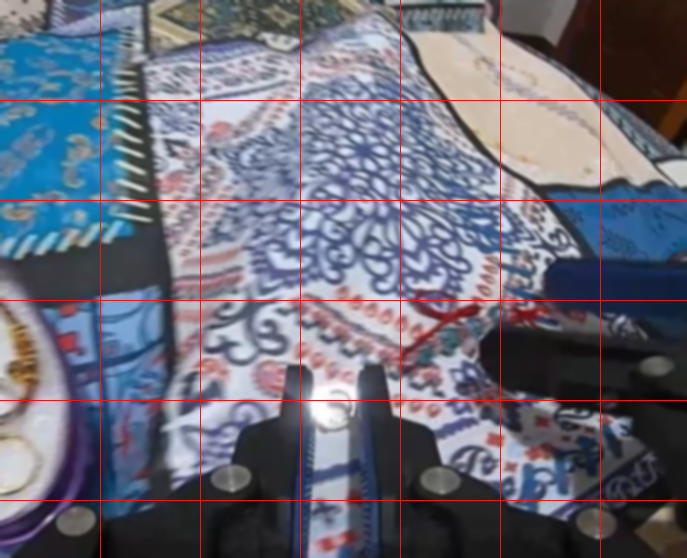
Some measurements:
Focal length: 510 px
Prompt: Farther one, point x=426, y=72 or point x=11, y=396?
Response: point x=426, y=72

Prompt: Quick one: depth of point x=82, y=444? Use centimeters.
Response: 11.8

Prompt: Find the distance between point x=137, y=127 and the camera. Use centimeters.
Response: 23.4

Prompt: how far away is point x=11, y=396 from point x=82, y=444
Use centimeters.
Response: 2.9

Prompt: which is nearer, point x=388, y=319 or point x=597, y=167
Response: point x=388, y=319

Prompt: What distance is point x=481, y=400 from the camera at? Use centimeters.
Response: 13.8

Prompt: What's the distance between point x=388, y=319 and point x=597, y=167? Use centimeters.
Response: 18.0

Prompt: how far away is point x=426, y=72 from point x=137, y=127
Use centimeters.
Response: 16.4

